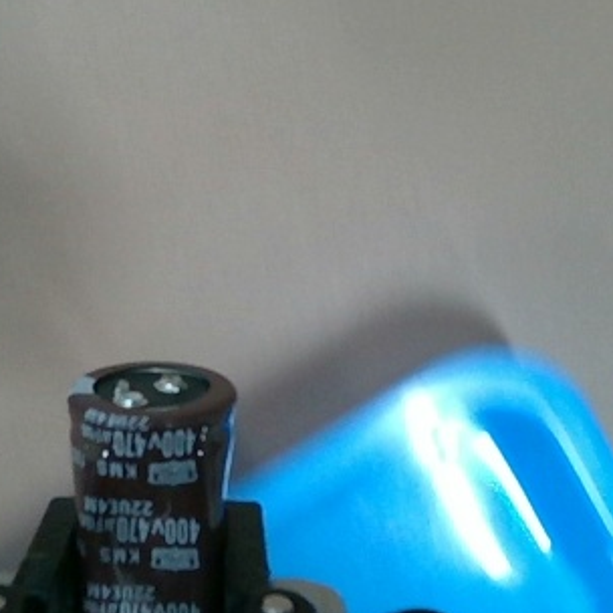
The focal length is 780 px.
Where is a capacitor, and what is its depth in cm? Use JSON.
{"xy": [150, 543], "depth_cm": 13.2}
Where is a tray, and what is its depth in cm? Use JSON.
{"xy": [559, 454], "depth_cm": 23.7}
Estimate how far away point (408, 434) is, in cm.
25.2
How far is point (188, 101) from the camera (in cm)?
23.3
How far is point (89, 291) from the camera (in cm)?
24.2
